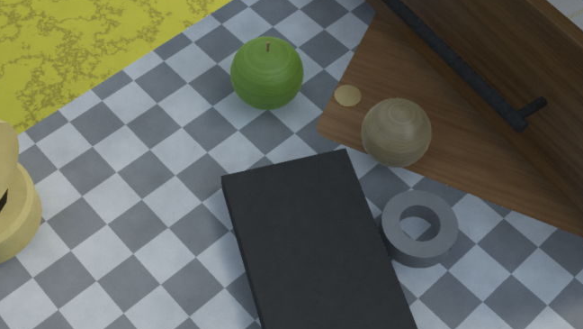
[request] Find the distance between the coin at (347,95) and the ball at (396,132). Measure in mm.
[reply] 94 millimetres
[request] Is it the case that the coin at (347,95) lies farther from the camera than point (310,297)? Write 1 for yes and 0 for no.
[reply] 1
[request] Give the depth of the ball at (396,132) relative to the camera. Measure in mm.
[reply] 584 millimetres
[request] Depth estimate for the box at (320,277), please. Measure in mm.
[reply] 548 millimetres
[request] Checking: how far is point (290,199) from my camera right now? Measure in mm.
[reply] 582 millimetres
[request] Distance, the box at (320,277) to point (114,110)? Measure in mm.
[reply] 242 millimetres
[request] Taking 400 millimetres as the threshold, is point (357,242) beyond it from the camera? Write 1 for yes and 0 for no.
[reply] 1
